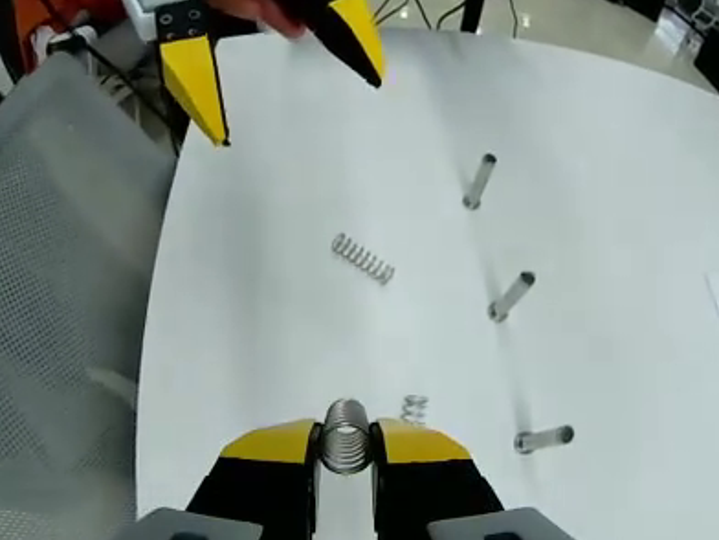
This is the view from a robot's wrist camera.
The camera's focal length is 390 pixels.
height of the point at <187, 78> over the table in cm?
Approximately 18.2 cm
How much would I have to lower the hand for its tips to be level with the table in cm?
Approximately 12.0 cm
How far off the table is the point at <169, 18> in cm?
Approximately 19.9 cm
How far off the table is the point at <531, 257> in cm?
Approximately 0.0 cm
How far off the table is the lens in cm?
Approximately 25.9 cm
